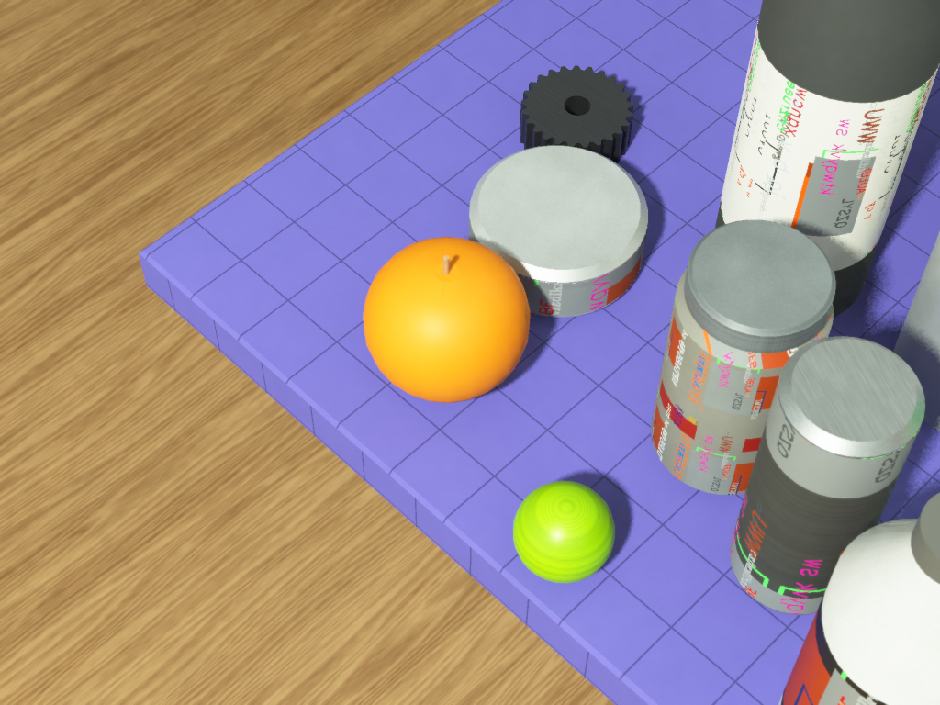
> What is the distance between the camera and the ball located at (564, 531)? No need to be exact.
~65 cm
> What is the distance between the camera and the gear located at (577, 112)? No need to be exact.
~83 cm
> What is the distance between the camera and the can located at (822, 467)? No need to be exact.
~58 cm
